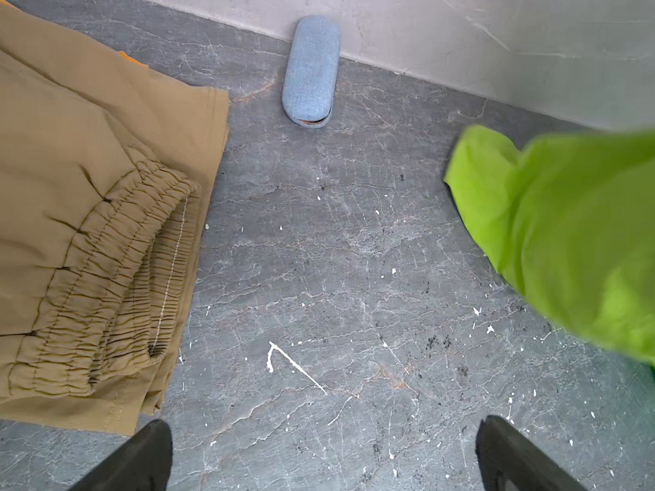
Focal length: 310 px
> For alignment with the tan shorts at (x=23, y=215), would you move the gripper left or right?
left
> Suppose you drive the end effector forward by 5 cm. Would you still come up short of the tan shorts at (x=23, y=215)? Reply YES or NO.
YES.
